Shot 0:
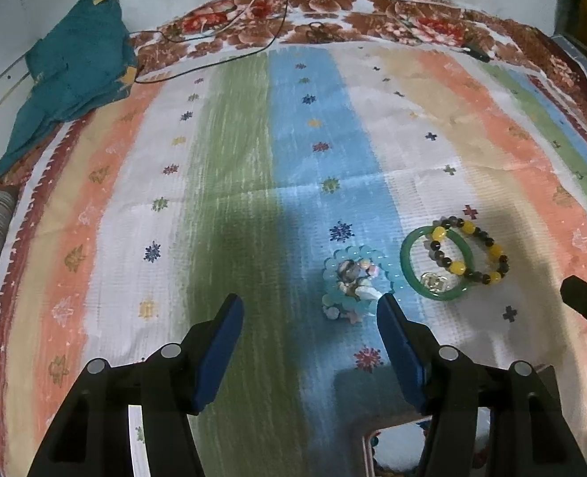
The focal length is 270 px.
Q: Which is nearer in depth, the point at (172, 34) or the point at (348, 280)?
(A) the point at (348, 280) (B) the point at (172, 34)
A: (A) the point at (348, 280)
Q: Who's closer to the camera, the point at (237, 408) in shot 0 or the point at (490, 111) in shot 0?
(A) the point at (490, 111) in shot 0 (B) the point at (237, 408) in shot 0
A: (B) the point at (237, 408) in shot 0
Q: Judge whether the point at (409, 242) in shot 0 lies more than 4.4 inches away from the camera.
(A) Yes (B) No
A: (A) Yes
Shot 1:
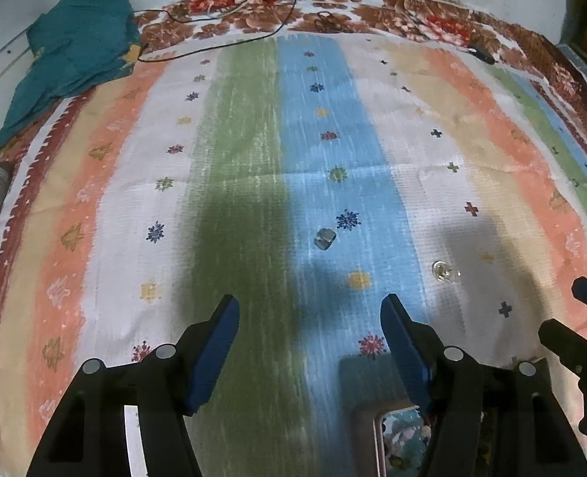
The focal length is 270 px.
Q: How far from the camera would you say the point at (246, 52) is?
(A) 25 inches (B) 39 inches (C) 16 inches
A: (C) 16 inches
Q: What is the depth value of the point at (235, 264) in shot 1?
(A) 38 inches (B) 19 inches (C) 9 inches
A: (C) 9 inches
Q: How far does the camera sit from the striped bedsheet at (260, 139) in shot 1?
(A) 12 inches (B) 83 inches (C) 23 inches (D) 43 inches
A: (A) 12 inches
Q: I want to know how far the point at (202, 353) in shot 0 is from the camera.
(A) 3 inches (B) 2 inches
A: (A) 3 inches
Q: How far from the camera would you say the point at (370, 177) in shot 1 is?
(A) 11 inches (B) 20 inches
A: (A) 11 inches
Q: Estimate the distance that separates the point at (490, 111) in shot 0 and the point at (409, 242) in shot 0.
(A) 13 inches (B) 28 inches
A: (A) 13 inches
